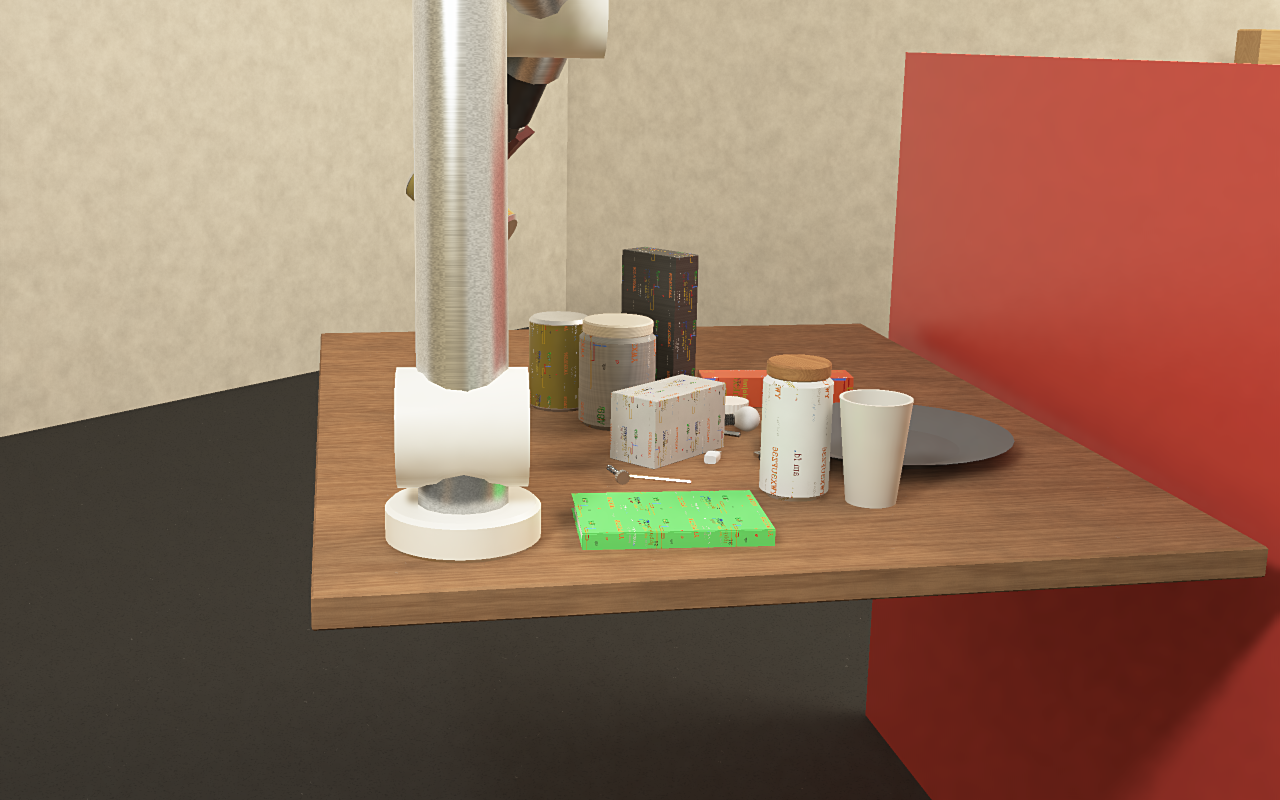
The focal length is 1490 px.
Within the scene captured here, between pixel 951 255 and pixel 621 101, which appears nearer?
pixel 951 255

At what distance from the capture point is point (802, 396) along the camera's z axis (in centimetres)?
141.5

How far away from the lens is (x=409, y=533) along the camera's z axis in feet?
4.14

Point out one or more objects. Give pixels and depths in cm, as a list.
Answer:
- can (554, 360): 175.5 cm
- book (670, 520): 133.3 cm

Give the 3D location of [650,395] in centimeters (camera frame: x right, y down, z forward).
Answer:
(1.1, -0.5, 155.2)

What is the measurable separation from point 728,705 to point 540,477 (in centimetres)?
119.3

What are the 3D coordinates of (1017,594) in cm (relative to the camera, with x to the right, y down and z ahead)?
(49.8, 25.7, 196.4)

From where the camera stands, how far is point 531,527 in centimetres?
128.9

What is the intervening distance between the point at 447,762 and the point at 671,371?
2.963ft

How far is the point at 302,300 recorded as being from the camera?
496.8cm

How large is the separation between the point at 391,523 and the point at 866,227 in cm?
409.5

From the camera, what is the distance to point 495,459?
125.7cm

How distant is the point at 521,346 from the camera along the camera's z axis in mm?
2144

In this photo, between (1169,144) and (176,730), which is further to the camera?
(176,730)

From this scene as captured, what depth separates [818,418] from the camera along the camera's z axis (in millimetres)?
1425

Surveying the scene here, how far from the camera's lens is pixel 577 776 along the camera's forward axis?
7.622ft

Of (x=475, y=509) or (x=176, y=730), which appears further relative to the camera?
(x=176, y=730)

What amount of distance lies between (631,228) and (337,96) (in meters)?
1.34
